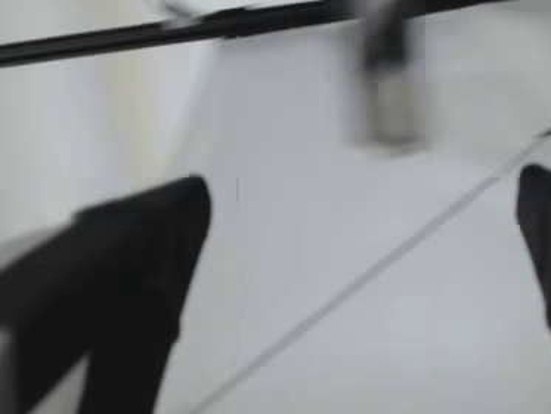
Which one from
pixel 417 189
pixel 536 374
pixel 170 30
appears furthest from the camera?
pixel 170 30

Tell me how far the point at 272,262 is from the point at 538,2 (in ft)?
1.24

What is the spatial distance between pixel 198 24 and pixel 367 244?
355 millimetres

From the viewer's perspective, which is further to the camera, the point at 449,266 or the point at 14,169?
the point at 14,169

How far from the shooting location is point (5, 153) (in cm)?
114.4

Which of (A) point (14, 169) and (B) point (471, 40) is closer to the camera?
(B) point (471, 40)

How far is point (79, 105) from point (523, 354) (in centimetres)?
63.7

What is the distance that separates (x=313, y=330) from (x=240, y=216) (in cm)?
13.6

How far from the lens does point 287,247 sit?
2.485ft

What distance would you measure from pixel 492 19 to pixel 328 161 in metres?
0.23

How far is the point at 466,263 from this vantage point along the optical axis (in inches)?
27.76

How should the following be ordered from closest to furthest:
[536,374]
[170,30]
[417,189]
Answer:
[536,374]
[417,189]
[170,30]

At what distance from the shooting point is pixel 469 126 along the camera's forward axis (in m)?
0.80

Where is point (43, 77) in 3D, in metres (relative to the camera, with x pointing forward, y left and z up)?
(1.087, 0.262, 0.147)

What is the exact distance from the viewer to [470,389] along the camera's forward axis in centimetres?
64.6

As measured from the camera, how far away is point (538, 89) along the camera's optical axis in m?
0.81

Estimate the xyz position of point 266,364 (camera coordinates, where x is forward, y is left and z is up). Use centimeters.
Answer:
(70.1, 0.6, -11.5)

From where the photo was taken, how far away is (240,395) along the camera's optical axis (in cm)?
69.6

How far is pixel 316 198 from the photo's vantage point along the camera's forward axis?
2.581ft

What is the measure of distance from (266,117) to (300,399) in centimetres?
29.7

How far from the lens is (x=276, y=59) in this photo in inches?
36.96

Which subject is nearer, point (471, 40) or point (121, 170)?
point (471, 40)

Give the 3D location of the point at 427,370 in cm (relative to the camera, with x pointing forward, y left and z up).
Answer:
(66.5, -10.7, -11.5)
